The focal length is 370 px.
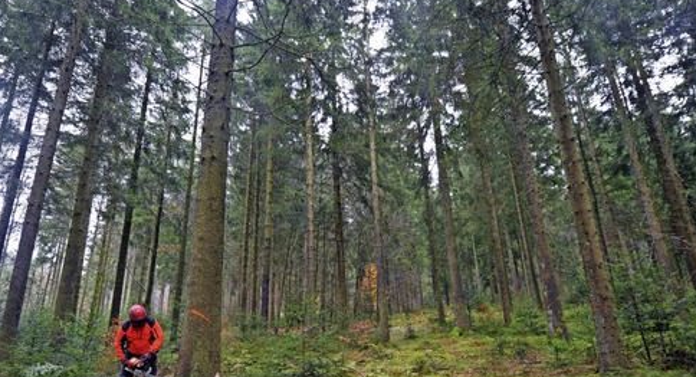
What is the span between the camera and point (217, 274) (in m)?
5.59

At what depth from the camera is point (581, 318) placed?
8720 millimetres

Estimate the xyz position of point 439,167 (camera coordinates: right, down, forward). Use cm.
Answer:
(336, -75, 1438)

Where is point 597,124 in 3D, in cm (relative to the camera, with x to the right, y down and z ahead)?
(1058, -268, 1704)

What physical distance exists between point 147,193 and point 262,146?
5.29 metres

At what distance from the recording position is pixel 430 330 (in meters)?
15.3

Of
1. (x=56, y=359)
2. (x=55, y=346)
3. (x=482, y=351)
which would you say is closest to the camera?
(x=56, y=359)

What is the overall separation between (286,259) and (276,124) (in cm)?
1354

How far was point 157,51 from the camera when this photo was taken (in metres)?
11.8

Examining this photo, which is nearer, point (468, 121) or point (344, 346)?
point (468, 121)

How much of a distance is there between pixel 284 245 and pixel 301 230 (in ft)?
9.64

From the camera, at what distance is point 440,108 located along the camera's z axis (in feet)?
41.6

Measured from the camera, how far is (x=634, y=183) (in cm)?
1453

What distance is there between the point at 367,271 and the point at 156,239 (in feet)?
47.6

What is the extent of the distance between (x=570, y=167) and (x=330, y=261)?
2446cm

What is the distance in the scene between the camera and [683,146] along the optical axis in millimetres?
20826

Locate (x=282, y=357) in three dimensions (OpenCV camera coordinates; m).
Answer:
(-1.24, 3.15, 6.70)

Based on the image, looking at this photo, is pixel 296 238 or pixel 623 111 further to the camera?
pixel 296 238

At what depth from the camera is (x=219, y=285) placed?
5608 mm

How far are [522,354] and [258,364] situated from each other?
237 inches

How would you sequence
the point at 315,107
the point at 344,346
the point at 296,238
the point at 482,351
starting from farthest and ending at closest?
1. the point at 296,238
2. the point at 315,107
3. the point at 344,346
4. the point at 482,351

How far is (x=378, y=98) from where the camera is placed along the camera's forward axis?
15409mm
